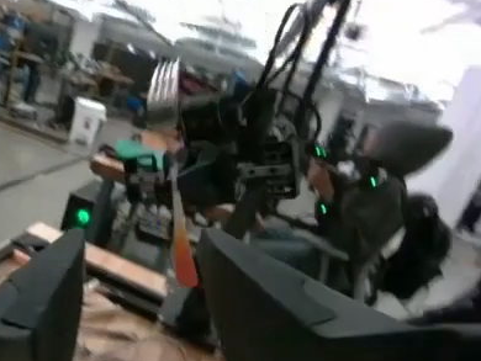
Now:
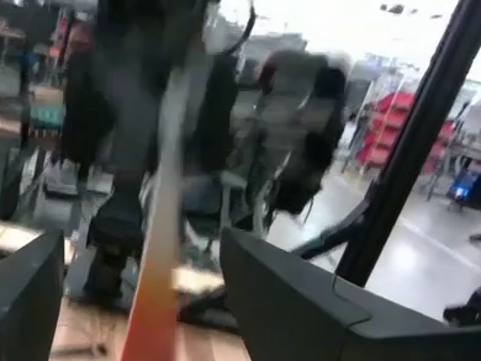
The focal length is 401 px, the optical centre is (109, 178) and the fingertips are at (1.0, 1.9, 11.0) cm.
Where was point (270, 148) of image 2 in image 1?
[370, 220]
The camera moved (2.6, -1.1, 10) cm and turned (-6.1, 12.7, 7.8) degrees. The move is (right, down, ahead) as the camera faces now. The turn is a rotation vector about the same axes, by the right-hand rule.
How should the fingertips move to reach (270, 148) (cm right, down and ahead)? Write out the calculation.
Same point in image 1: (370, 220)
Lens distortion: too large to triangulate
Depth ≈ 21.0 cm
Right of the camera = (x − centre x) × depth / focal length = (270 − 109) × 21.0 / 401 = 8.4 cm
Down from the camera = (y − centre y) × depth / focal length = (148 − 178) × 21.0 / 401 = -1.6 cm
Offset = (right, down, depth) − fingertips = (8.4, -1.6, 21.0) − (1.0, 1.9, 11.0) = (7.4, -3.5, 10.0) cm
Between the fingers? no
